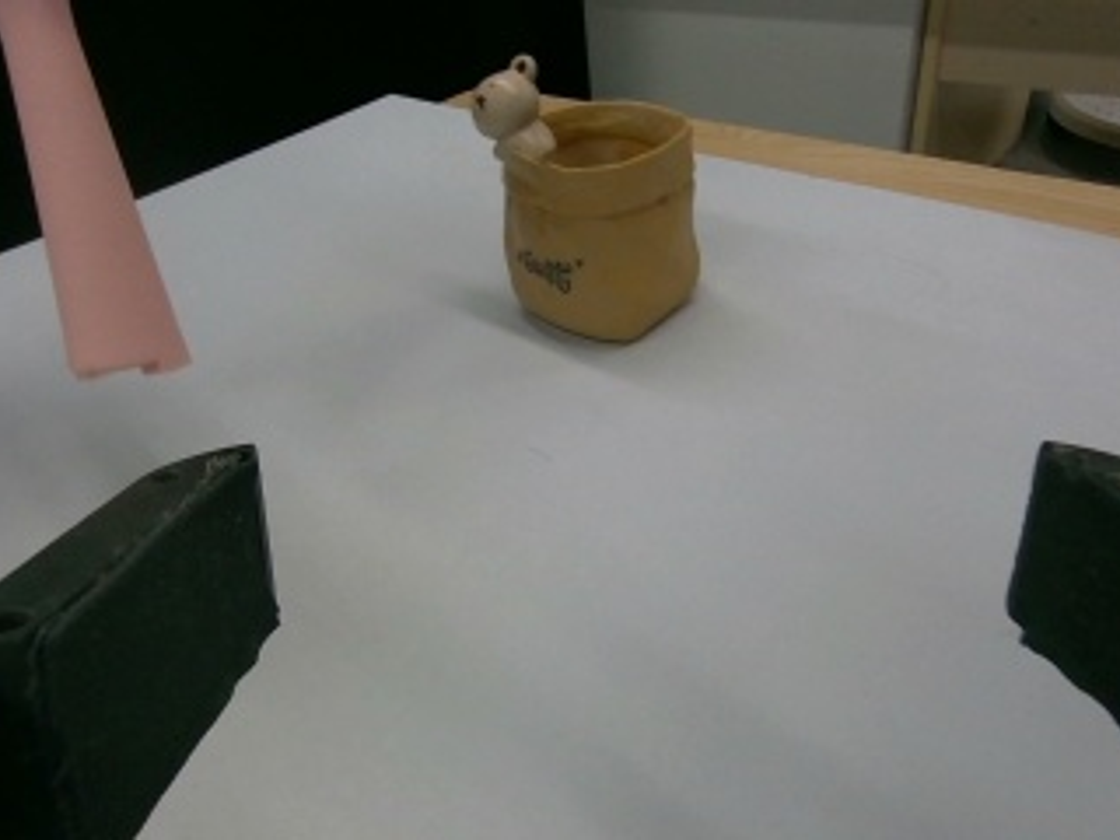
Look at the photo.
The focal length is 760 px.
**Question:** With the gripper camera fixed, should the pink vented hairbrush at 120,323 be shifted right or left to centre it horizontally?
**Answer:** Right.

**Question:** To move the small tan cup at 600,208 onto the spot where the pink vented hairbrush at 120,323 is, which way and how far in camera left/right, up/down and forward/back? (Unit: inches)
**Answer:** 5.2 in left, 2.0 in down, 3.0 in back.

**Question:** Based on the image, is the small tan cup at 600,208 less than 4 in across?
**Answer:** Yes.

